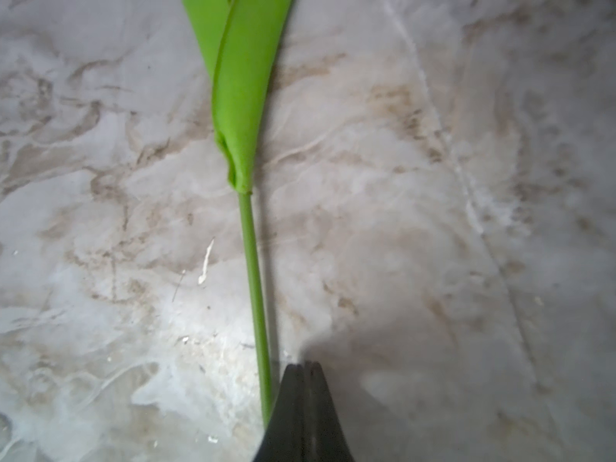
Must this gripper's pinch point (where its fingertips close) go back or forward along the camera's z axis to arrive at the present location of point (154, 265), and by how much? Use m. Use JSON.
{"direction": "forward", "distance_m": 0.018}

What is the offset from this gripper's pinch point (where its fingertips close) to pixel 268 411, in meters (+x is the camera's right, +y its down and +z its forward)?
(-0.015, 0.014, 0.003)

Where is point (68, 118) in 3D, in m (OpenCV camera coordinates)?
(-0.119, -0.052, 0.127)

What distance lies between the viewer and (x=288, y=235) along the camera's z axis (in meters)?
0.102

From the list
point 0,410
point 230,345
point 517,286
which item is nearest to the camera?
point 517,286

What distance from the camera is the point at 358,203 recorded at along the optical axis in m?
0.096

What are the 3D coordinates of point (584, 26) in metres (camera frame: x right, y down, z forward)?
(0.088, -0.061, 0.083)

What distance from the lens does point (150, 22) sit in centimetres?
11.8

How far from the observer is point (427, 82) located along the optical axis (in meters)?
0.093

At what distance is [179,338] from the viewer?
0.110m

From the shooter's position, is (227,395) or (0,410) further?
(0,410)

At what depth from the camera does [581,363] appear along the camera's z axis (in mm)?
81

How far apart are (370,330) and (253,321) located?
0.044 meters

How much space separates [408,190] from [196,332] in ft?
0.327

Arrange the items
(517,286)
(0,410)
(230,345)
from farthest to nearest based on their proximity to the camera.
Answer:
(0,410), (230,345), (517,286)

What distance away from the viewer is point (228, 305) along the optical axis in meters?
0.106

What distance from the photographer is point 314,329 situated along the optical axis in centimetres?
9.8

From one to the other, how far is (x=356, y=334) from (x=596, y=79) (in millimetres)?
109

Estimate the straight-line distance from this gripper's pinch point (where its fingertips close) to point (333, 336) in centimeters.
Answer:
1.7

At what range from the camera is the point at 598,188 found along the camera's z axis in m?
0.081

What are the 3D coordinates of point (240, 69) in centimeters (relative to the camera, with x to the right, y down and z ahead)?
(-2.4, -5.4, 9.2)

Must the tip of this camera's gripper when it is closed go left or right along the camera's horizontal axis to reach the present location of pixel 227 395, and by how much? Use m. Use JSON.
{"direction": "left", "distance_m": 0.032}

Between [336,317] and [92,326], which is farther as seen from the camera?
[92,326]

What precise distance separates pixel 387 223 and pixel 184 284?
0.284ft

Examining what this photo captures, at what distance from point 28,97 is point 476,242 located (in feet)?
0.719

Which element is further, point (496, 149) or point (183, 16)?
point (183, 16)

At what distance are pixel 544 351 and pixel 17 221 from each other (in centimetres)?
23.4
